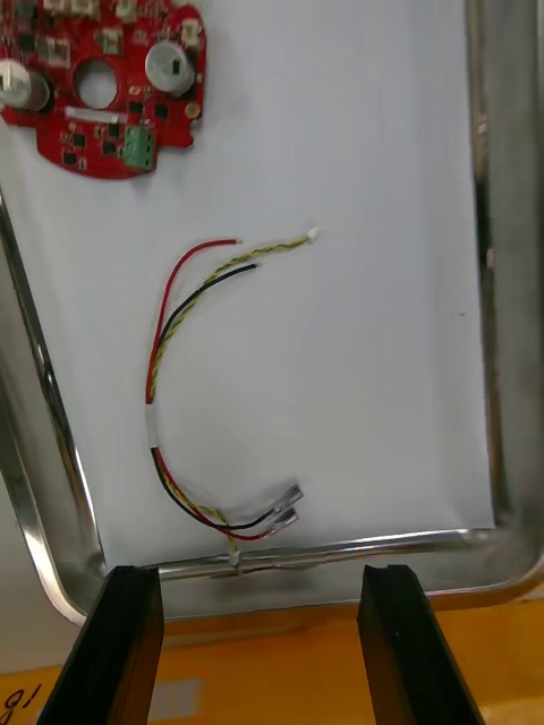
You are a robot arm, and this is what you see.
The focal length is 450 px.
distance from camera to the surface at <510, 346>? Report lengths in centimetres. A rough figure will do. Around 20 centimetres.
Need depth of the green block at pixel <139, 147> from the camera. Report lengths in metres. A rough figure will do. Around 0.19 metres.
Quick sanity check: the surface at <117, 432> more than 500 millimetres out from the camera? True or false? false
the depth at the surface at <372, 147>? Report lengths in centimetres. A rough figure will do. Its depth is about 19 centimetres.
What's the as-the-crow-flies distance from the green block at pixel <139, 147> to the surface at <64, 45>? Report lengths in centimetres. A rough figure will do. Around 5 centimetres, point to point.
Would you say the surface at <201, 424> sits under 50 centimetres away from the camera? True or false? true
